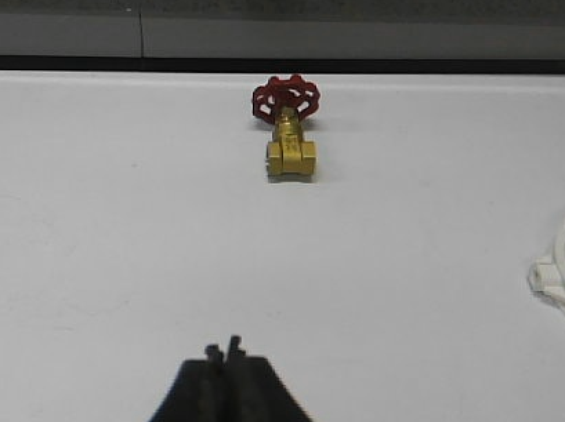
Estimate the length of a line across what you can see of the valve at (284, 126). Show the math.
Real size ≈ 7.2 cm
Endpoints: (282, 180), (286, 79)
Apparent size = √((286 − 282)² + (180 − 79)²) = 101 px
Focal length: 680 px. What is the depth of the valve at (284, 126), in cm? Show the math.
Distance = focal length × real size ÷ apparent size = 680 × 7.2 ÷ 101 = 48.5 cm
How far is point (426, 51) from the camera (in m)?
0.57
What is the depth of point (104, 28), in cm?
54.5
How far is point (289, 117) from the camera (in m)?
0.50
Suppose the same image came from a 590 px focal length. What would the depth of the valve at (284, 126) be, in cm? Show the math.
Distance = focal length × real size ÷ apparent size = 590 × 7.2 ÷ 101 = 42.1 cm
